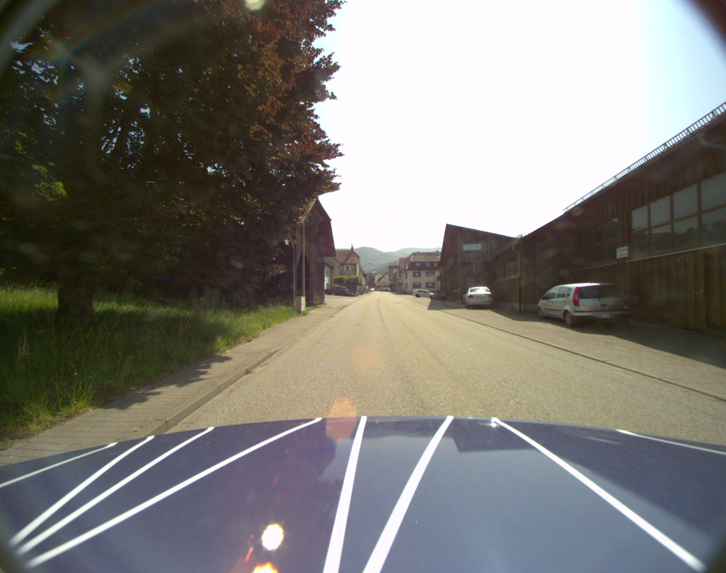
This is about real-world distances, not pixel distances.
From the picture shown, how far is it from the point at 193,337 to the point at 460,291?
2064cm

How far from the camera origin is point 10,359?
12.0ft

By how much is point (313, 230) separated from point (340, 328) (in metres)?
10.5

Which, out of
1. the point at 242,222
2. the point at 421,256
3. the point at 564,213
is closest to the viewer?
the point at 242,222

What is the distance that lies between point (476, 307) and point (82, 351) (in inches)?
758

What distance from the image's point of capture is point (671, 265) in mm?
7801

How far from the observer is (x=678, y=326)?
754 cm

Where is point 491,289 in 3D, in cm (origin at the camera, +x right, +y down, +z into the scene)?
(1087, 1, 2172)

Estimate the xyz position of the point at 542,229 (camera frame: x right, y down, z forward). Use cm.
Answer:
(940, -316, 1343)

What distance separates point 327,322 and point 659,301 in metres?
12.1

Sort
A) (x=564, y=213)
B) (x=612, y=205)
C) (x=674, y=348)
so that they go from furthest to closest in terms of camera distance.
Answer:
(x=564, y=213), (x=612, y=205), (x=674, y=348)

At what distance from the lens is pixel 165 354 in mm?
4998

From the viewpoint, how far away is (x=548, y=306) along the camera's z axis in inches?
422

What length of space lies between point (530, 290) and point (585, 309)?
222 inches

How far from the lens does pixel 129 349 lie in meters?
4.73

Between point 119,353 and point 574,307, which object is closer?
point 119,353

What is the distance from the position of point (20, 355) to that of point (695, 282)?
1455 cm

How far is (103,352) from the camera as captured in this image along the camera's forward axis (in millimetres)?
4500

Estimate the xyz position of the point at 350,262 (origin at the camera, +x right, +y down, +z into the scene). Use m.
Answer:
(-3.34, -6.49, 62.55)

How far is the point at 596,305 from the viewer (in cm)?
851

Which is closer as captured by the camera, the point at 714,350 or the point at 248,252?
the point at 248,252

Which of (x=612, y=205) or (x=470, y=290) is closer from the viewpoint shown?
(x=612, y=205)

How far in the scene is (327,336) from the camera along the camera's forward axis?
9001 millimetres
